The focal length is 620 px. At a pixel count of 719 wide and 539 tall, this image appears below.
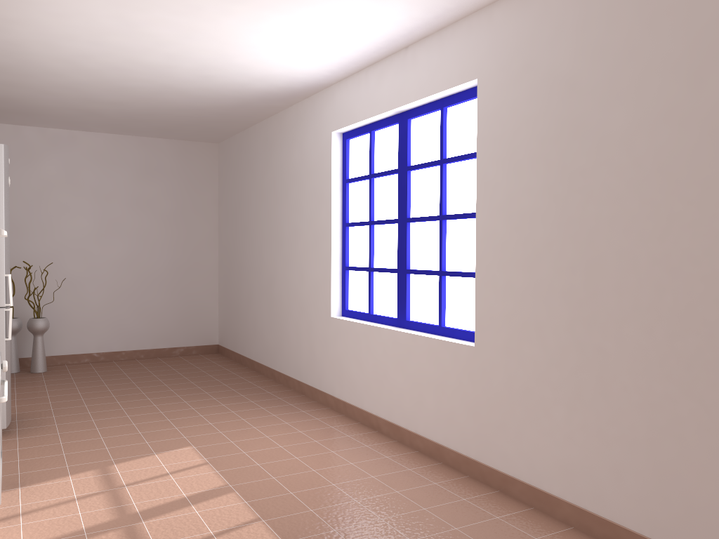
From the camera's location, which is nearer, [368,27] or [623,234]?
[623,234]

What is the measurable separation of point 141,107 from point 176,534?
13.3 ft

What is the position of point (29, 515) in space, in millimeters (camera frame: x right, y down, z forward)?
(-1509, 1126, 2850)

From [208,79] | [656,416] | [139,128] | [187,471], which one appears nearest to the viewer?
[656,416]

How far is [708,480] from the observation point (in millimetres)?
2233

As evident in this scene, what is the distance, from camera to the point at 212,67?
4351 mm

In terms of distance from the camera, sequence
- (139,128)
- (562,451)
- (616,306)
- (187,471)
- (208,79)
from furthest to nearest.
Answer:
(139,128) → (208,79) → (187,471) → (562,451) → (616,306)

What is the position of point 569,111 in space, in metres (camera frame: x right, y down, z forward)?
(0.94, -0.70, 2.77)

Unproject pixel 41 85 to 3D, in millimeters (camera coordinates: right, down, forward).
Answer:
(-2473, -1431, 4836)

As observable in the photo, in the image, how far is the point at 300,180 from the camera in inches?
210

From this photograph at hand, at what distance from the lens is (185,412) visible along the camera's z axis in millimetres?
4691

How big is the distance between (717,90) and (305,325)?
12.1ft

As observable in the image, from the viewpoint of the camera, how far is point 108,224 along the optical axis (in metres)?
6.83

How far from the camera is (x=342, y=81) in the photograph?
4.64 metres

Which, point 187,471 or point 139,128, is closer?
point 187,471

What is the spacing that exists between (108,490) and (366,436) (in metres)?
1.63

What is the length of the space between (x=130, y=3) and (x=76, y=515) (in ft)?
8.33

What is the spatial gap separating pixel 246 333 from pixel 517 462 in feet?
13.3

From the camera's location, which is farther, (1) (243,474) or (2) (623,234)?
(1) (243,474)

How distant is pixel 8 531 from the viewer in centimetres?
268

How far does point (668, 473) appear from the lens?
2.37 m

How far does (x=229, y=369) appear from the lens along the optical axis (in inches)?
252

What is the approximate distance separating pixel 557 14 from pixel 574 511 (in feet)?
7.32
